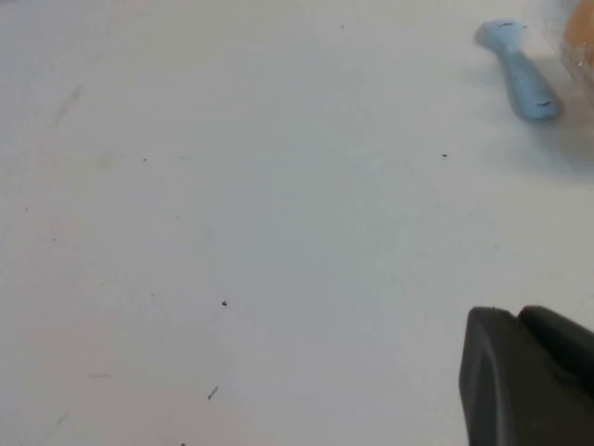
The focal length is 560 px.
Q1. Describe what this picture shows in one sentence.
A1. A mostly bare, scuffed whitish surface with dark specks, a light blue elongated object and part of an orange-tan item at the upper right, and dark gripper fingers at the lower right.

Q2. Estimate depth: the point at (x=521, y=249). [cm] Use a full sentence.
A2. In this image, the depth of the point at (x=521, y=249) is roughly 29.2 cm.

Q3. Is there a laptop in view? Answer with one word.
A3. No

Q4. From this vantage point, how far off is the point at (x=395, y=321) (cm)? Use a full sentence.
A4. From where the picture was taken, the point at (x=395, y=321) is about 27.2 cm away.

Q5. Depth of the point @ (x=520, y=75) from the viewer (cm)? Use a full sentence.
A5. The point @ (x=520, y=75) sits 38.6 cm from the camera.

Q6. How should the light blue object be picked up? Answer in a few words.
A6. Grip across its narrow middle

